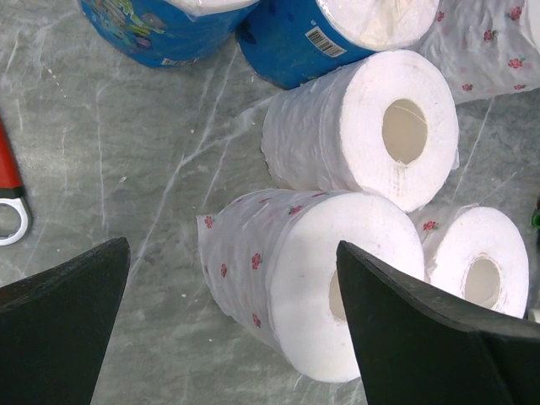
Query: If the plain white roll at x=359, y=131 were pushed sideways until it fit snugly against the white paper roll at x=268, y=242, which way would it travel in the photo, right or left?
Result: left
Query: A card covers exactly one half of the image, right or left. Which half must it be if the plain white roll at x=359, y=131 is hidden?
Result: right
